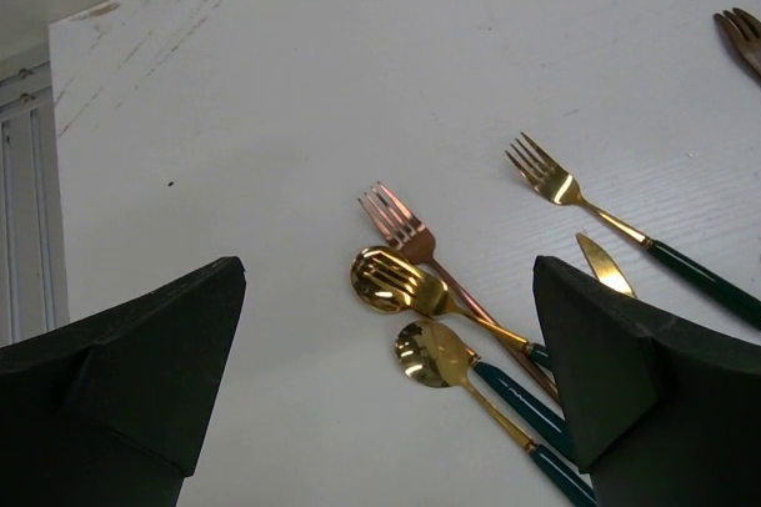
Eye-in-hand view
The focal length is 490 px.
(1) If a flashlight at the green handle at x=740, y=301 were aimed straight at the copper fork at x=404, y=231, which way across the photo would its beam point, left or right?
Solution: left
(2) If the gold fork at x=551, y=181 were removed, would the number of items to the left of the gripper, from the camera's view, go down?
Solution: no
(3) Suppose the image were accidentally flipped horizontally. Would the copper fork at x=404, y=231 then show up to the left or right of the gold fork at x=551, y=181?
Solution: right
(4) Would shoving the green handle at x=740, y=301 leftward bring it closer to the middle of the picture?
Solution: yes
